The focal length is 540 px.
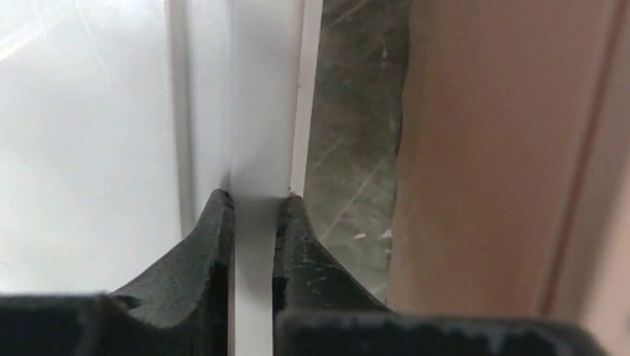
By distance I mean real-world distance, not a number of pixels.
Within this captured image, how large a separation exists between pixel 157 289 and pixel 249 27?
0.060 meters

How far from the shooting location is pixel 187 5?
6.78 inches

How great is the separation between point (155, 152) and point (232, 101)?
3.14 inches

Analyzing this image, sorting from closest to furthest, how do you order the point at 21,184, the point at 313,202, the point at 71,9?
the point at 71,9
the point at 21,184
the point at 313,202

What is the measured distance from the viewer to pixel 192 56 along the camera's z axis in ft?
0.589

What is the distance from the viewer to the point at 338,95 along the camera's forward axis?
21.1cm

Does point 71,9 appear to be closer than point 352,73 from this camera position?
Yes

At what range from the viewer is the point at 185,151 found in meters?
0.193

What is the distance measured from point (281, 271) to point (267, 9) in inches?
2.21

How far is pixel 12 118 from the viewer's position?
0.583ft

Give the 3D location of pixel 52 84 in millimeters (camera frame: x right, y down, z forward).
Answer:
(-89, -32, 175)

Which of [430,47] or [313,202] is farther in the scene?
[313,202]

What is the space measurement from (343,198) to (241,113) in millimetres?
118

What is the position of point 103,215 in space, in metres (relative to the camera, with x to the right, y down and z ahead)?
(-0.079, 0.014, 0.197)

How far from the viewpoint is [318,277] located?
0.088 metres

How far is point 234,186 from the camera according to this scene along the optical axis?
0.130 metres

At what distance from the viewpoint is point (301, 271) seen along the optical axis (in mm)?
90

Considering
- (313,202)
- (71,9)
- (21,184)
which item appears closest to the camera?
(71,9)

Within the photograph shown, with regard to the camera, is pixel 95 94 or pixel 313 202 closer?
pixel 95 94

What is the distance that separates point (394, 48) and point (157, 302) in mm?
157

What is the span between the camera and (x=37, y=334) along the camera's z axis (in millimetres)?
33

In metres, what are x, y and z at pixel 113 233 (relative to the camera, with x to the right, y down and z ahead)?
(-0.077, 0.021, 0.201)
